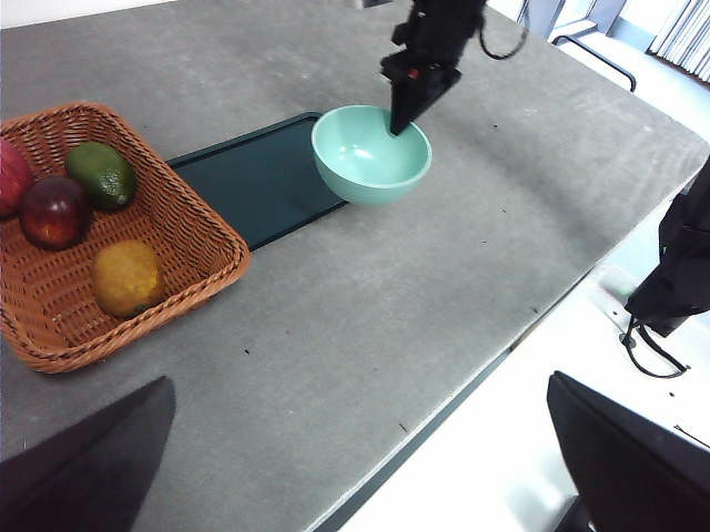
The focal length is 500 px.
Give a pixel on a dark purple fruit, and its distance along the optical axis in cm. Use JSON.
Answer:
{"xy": [54, 213], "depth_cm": 45.0}

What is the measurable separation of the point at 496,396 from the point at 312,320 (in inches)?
7.67

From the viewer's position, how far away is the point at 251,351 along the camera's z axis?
46.7 cm

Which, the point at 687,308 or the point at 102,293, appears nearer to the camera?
the point at 102,293

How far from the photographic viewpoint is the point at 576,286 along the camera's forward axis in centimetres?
61.2

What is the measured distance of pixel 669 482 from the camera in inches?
3.14

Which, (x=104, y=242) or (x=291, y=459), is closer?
(x=291, y=459)

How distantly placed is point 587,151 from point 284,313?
22.84 inches

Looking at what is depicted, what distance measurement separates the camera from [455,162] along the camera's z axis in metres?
0.72

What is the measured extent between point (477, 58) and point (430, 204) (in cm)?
43.6

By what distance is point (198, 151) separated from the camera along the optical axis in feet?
2.04

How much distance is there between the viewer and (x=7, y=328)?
37.2 cm

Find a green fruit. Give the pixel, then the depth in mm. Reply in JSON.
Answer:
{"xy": [101, 175], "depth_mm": 490}

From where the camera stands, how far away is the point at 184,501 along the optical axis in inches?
14.88

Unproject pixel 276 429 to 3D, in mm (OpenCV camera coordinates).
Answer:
(-73, 138, 425)

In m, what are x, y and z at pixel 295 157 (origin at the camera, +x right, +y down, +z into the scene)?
(-0.088, -0.141, 0.652)

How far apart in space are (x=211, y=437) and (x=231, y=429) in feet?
0.05

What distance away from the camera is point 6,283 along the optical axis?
1.387 ft

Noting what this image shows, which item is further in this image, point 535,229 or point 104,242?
point 535,229
